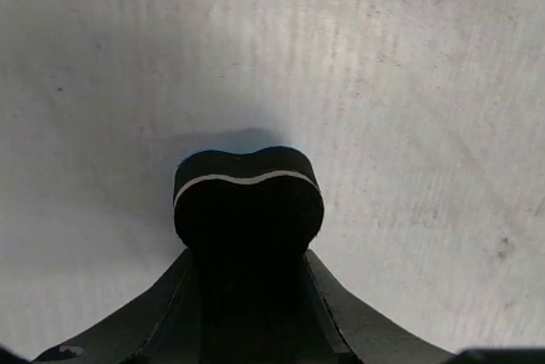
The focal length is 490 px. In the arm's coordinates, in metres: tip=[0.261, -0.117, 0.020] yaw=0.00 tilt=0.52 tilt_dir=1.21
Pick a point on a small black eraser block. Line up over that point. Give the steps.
Small black eraser block: at (248, 203)
Spot straight below the gripper: (250, 257)
Gap right in the image ≈ -0.004 m
Gap up in the image ≈ 0.024 m
Image right, in the arm's axes = (cos(yaw), sin(yaw)) = (cos(0.00), sin(0.00)) = (1.000, 0.000)
Image up, in the arm's axes = (-sin(yaw), cos(yaw)) = (0.000, 1.000)
Move = gap right × image right + gap up × image up = -0.004 × (1.000, 0.000) + 0.024 × (0.000, 1.000) = (-0.004, 0.024) m
Goal = tip + move = (0.261, -0.117) + (-0.004, 0.024) = (0.257, -0.093) m
Distance to move = √((-0.004)² + 0.024²) = 0.024 m
Lined up to begin with (within 0.02 m)? 0.024 ≥ 0.02, so no
